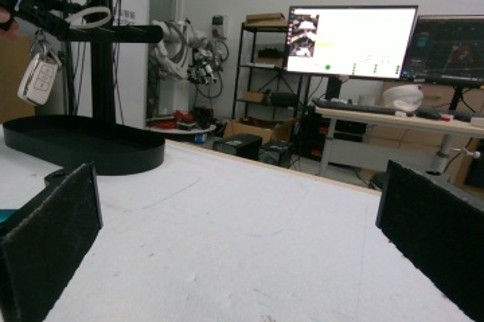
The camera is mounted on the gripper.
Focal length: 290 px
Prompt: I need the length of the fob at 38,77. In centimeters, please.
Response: 7.8 centimeters.

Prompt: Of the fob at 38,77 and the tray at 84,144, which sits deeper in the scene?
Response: Farther: the tray

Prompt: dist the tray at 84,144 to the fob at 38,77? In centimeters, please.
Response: My estimate is 15.0 centimeters.

